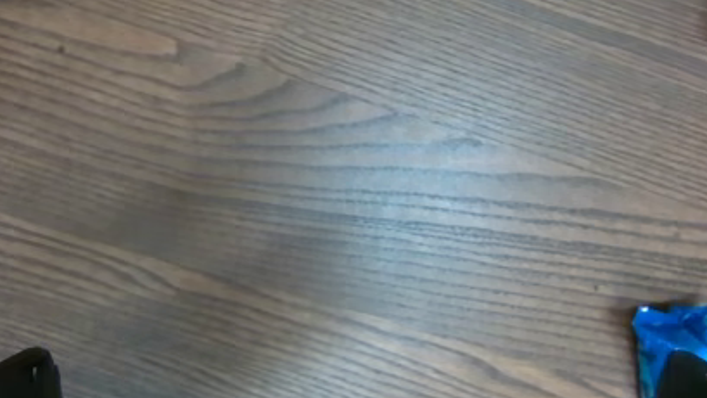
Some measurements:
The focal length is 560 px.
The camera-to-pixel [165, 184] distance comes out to 320 mm.
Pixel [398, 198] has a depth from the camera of 334 mm.
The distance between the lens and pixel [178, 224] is 321 mm.
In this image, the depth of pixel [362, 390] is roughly 332 mm.
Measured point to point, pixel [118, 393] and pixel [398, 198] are 195 mm apart.
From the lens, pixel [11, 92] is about 312 mm away.
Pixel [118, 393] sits 317 mm from the camera.
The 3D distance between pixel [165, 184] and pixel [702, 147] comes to 332 mm.
